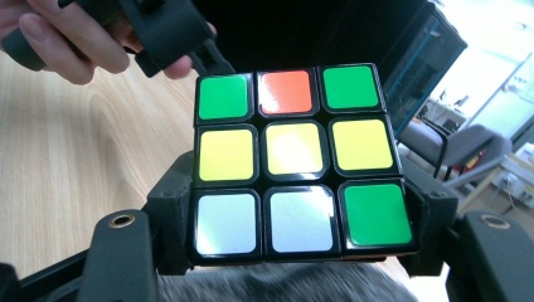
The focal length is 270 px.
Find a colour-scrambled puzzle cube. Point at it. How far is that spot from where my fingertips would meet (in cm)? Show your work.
Where the fingertips would meet: pixel (287, 166), depth ~ 11.2 cm
Colour-scrambled puzzle cube: pixel (299, 198), depth ~ 7.8 cm
Forward = object depth - fingertip depth = 7.8 - 11.2 = -3.4 cm
Right of the fingertips ~ 0.1 cm
Down from the fingertips ~ 0.7 cm
Distance = sqrt(forward**2 + right**2 + down**2) = sqrt((-3.4)**2 + 0.1**2 + 0.7**2) = 3.5 cm
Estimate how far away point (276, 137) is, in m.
0.086
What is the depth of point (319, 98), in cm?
9.0
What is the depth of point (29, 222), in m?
0.166
